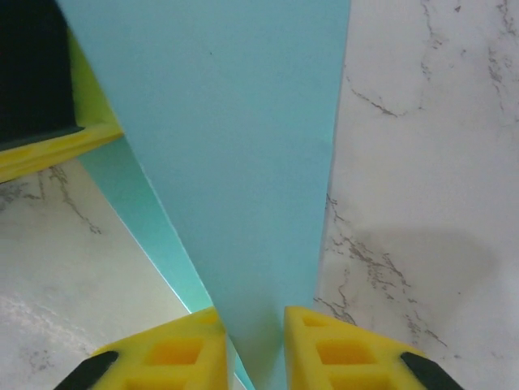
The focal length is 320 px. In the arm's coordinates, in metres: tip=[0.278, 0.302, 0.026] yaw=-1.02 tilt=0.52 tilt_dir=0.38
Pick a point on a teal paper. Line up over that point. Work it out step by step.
Teal paper: pixel (222, 88)
Going straight down, the gripper lands at: (258, 312)
Error right in the image: about -0.013 m
Error up in the image: about 0.073 m
Image right, in the arm's axes = (cos(yaw), sin(yaw)) = (cos(-1.02), sin(-1.02)) = (0.523, -0.852)
Image up, in the arm's axes = (-sin(yaw), cos(yaw)) = (0.852, 0.523)
Move = error right * image right + error up * image up = -0.013 * (0.523, -0.852) + 0.073 * (0.852, 0.523) = (0.055, 0.049) m
New position = tip + move = (0.278, 0.302) + (0.055, 0.049) = (0.333, 0.351) m
Length of the move = sqrt(0.055^2 + 0.049^2) = 0.074 m
Lined up before the move (within 0.02 m)? 0.074 >= 0.02, so no
